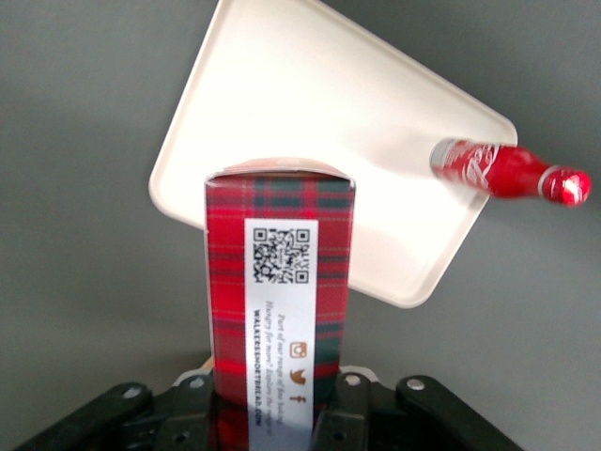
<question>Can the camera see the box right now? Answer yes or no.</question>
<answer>Yes</answer>
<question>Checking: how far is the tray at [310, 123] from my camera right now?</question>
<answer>Roughly 40.2 cm</answer>
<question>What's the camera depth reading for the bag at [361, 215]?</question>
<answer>I don't see any bag in this image.</answer>
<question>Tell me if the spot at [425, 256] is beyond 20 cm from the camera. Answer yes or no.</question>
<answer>Yes</answer>
